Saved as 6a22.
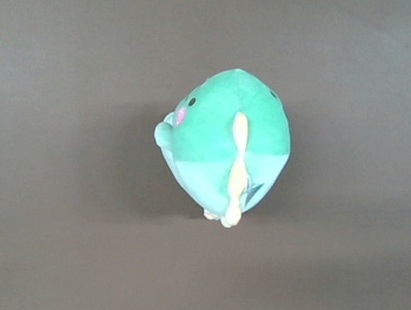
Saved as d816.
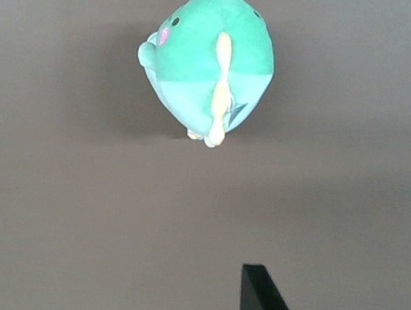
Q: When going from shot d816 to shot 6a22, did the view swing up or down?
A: Up
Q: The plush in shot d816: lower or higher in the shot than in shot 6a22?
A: Higher
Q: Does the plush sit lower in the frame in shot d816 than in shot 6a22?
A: No
